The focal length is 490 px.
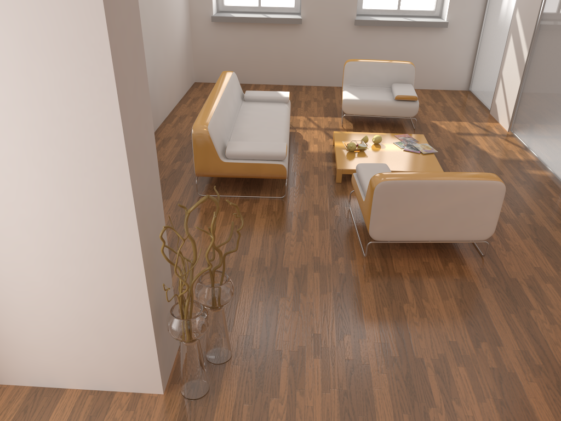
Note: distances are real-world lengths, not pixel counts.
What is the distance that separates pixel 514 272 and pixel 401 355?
126cm

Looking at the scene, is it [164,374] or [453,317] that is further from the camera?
[453,317]

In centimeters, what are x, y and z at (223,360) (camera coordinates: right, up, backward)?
(-32, -83, -268)

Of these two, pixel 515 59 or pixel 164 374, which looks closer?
pixel 164 374

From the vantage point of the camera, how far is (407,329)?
2.95m

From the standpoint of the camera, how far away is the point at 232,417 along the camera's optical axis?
94.3 inches

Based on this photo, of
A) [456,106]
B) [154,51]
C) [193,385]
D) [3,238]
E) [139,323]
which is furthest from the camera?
[456,106]

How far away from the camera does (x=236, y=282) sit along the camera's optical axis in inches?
131

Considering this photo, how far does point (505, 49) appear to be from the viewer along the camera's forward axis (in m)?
6.14

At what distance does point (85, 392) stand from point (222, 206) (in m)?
2.04

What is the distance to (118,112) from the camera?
177 centimetres

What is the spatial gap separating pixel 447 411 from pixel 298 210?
7.02 feet

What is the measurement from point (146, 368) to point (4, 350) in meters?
0.71

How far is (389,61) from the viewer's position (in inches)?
246

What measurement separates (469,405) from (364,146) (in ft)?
9.69

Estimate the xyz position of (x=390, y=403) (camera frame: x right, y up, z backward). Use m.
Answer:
(0.56, -0.98, -2.48)

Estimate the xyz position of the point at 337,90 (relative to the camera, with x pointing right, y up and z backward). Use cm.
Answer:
(88, 184, -745)

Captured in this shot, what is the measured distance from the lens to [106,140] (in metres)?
1.82

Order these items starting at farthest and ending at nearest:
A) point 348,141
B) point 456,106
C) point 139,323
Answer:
1. point 456,106
2. point 348,141
3. point 139,323

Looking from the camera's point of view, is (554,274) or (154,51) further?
(154,51)

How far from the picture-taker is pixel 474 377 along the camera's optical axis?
2.64 m

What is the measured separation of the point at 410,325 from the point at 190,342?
1.41 m

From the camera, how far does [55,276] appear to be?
85.3 inches
